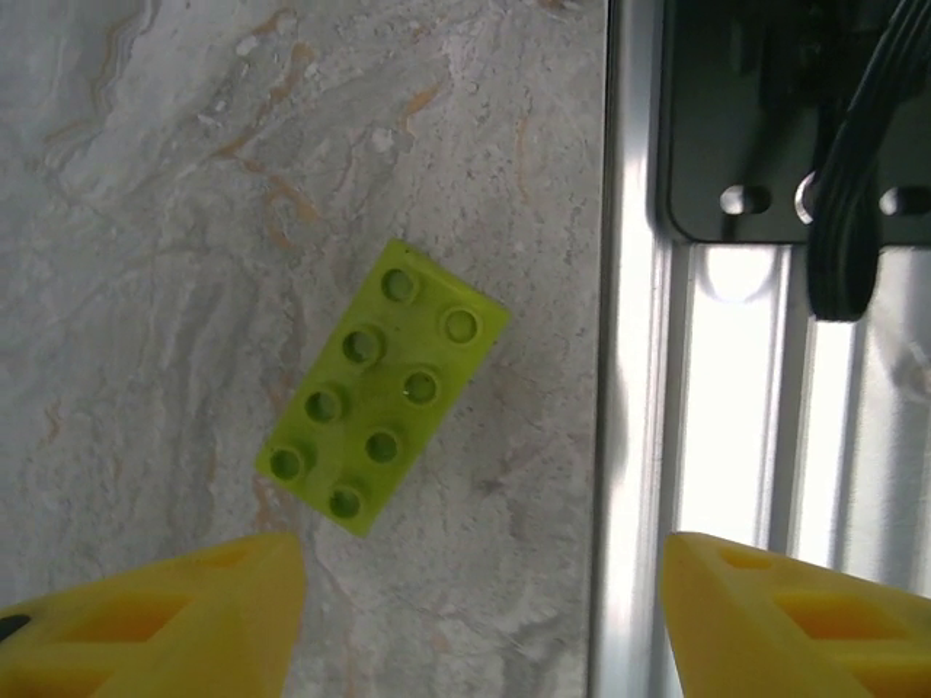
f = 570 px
Where is the aluminium rail at pixel <633, 364> vertically relative to where my hand is pointing, in the wrist camera image? [centimeters]
0.6 centimetres up.

tcp to the aluminium rail at pixel <633, 364> along the approach axis, how far
[centimeters]
6.0 centimetres.

Relative to my fingertips, how far to the side is the lime brick at pixel <383, 381>? [centimeters]
2.2 centimetres left.

In the approach direction, what's the distance between the fingertips and the lime brick at pixel <383, 381>? [centimeters]
4.4 centimetres.

How far does the aluminium rail at pixel <633, 364> sit to either side of the jaws? [centimeters]
3.9 centimetres right.

